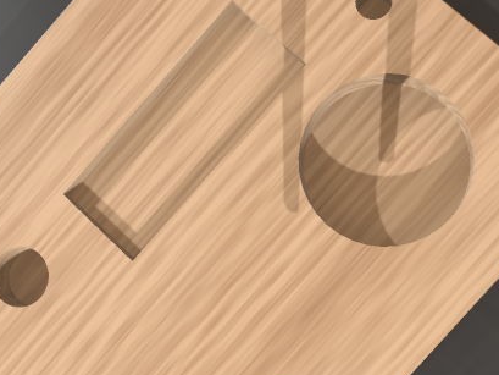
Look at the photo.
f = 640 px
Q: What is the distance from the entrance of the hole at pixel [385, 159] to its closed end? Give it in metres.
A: 0.011
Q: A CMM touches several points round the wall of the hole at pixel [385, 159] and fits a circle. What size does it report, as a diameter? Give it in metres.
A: 0.052
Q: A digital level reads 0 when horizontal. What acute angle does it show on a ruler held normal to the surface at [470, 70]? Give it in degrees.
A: 90
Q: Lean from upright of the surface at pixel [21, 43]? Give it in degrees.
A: 90
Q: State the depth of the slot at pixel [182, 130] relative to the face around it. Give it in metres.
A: 0.004
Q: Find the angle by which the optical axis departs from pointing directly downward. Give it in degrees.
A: 15
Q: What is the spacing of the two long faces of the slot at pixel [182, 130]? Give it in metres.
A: 0.032
